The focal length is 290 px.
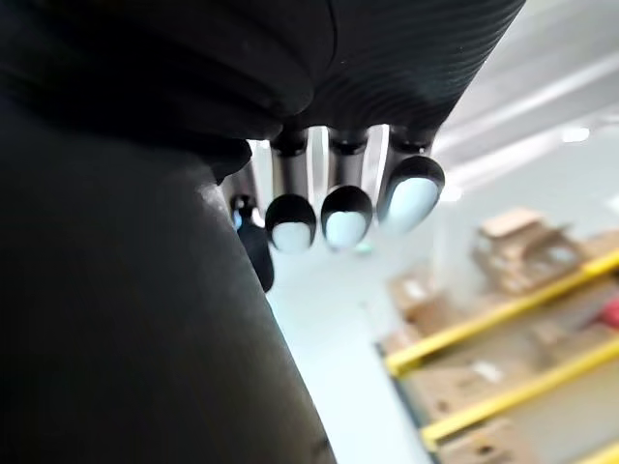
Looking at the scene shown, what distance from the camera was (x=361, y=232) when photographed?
12.3 centimetres

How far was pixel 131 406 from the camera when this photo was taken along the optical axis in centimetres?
4.2

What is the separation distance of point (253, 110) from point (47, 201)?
0.129 ft

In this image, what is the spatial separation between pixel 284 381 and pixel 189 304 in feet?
0.098

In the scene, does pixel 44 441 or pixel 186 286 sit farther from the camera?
pixel 186 286

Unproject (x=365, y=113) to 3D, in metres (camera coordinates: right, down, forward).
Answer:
(0.018, -0.036, 0.079)

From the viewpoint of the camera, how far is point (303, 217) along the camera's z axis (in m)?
0.114

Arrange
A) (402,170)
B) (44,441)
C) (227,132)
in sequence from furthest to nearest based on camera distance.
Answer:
(402,170) > (227,132) > (44,441)

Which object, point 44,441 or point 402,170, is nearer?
point 44,441

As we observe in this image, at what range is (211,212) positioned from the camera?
0.216 feet

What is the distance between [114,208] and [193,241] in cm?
1.9

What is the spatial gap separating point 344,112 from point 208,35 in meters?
0.045

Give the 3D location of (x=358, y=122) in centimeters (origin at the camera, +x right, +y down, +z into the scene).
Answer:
(1.6, -3.5, 8.3)

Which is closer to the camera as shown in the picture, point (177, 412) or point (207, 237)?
point (177, 412)

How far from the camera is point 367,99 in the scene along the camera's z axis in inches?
2.93

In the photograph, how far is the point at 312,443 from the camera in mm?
63

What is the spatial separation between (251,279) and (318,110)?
5.3 cm

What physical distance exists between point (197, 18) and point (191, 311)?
5.0 centimetres

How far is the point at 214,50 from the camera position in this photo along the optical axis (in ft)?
0.146

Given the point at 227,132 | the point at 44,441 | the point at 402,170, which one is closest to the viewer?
the point at 44,441

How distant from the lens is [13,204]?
0.043m

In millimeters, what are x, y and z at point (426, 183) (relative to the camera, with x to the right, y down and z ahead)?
(42, -21, 97)

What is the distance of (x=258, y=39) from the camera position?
4.6 cm
